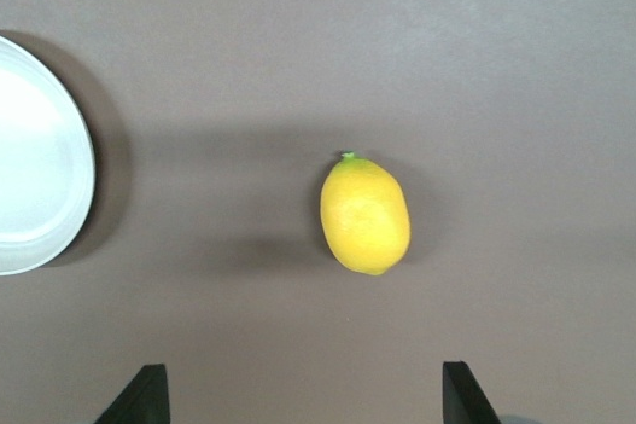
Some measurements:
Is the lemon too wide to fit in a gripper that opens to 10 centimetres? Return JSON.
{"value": false}
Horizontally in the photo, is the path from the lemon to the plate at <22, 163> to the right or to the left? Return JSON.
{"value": "left"}
